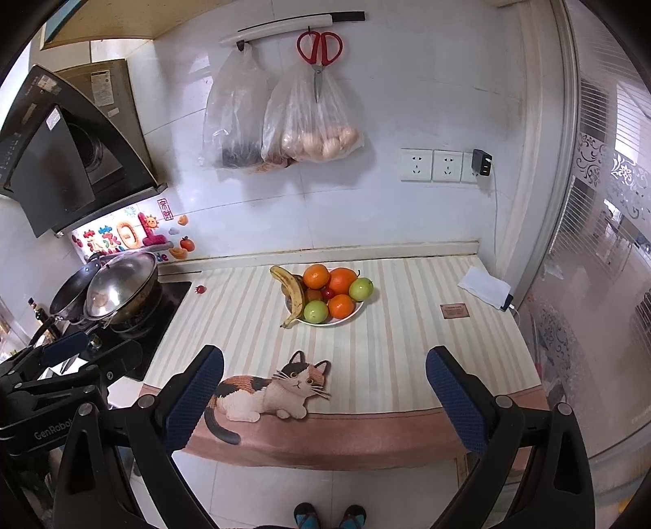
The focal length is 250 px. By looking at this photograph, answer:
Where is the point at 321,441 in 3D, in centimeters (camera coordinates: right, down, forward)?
(-0.3, 30.6, 39.5)

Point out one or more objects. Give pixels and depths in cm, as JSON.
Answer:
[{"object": "small brown card", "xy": [455, 311], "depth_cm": 58.6}, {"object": "banana", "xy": [294, 293], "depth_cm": 58.4}, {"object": "white plate", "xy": [354, 313], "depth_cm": 58.7}, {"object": "white cloth", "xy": [484, 287], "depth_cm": 60.8}]

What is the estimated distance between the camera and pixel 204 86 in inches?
17.70

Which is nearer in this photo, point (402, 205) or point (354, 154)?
point (354, 154)

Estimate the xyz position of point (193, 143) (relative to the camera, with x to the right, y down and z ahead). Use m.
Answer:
(-0.362, -0.370, 0.559)

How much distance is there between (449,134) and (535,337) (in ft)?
2.162

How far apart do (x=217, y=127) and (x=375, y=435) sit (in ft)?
2.256

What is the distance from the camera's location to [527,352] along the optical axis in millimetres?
445

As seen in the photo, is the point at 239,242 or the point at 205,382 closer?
the point at 205,382

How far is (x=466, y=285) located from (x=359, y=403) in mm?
444

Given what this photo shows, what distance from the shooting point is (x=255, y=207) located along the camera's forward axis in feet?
2.303

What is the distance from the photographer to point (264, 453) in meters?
0.399

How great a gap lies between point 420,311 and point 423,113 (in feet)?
1.657

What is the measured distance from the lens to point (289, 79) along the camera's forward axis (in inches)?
16.23

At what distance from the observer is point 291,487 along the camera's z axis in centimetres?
85.5

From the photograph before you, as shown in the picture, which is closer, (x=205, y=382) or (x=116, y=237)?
(x=205, y=382)

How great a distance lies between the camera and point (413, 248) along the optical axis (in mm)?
753

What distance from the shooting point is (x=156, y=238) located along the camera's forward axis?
784mm
